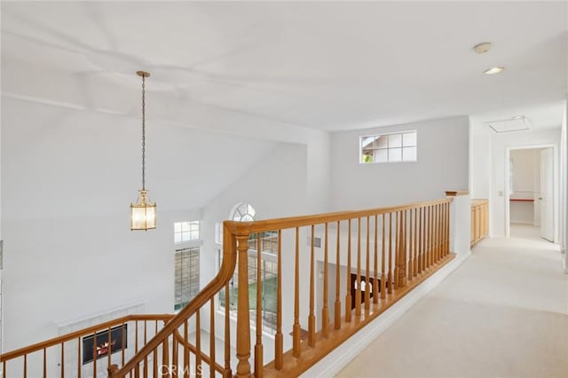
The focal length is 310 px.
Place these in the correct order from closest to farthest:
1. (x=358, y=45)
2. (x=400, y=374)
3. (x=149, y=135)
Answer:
(x=400, y=374) → (x=358, y=45) → (x=149, y=135)

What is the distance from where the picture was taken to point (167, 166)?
547 cm

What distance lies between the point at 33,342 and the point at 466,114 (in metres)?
8.26

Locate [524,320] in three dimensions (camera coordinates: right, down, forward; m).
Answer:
(2.00, 1.10, 2.56)

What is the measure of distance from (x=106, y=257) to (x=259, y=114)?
14.0 feet

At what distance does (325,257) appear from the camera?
1.99 meters

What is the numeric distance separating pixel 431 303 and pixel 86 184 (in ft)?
17.0

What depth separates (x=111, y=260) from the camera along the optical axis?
6250 mm

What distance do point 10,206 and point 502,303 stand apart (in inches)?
258

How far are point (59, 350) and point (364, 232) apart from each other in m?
6.15

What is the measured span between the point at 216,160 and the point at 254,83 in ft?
9.47

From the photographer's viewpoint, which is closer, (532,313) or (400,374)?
(400,374)

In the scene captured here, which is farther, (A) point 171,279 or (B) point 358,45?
(A) point 171,279

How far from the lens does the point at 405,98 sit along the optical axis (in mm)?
4016

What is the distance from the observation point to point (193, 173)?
20.2 ft

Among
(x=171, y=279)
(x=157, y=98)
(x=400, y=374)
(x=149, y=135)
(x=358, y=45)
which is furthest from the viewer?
(x=171, y=279)

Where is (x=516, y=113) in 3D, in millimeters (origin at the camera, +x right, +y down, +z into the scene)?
(3612, -1177, 4773)

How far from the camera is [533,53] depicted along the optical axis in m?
2.66

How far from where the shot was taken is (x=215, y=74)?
3168 millimetres

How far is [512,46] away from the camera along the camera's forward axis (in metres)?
2.53

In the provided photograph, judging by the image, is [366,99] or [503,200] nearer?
[366,99]

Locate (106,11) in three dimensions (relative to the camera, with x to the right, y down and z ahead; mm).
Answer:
(-1181, -1175, 2043)

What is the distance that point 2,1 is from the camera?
1911 millimetres
